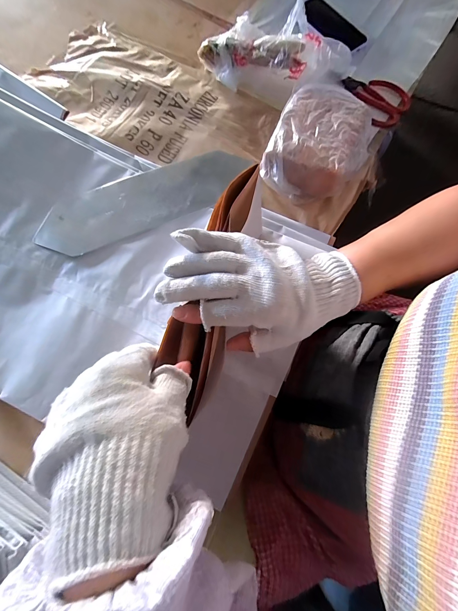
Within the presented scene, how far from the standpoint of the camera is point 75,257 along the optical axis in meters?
0.380

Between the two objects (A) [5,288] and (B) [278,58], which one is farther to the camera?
(B) [278,58]

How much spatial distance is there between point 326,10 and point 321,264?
63.3 cm

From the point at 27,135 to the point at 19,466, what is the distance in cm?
46.2

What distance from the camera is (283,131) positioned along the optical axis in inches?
15.70

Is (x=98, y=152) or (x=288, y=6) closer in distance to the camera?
(x=98, y=152)

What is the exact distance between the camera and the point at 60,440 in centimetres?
14.2

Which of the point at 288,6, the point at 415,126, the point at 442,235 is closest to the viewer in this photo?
the point at 442,235

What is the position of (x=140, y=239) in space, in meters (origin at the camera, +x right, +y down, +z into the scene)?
(-0.127, -0.096, 0.389)

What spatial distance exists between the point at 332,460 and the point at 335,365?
103mm

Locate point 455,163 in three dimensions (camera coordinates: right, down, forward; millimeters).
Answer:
(1074, -671, 1280)

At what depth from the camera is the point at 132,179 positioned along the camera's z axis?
418 millimetres

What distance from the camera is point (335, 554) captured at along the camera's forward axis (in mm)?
341

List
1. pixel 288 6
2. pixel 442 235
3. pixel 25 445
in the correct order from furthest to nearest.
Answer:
1. pixel 288 6
2. pixel 25 445
3. pixel 442 235

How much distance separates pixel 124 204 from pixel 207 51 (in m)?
0.313

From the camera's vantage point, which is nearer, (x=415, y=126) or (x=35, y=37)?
(x=35, y=37)

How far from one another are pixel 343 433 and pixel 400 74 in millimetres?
644

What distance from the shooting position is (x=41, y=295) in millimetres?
369

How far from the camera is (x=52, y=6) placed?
54.5 cm

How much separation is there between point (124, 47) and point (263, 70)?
279 mm

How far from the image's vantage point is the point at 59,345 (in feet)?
1.143

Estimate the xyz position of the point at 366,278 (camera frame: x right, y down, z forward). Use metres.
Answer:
(0.133, -0.026, 0.262)

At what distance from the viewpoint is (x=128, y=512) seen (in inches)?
4.90
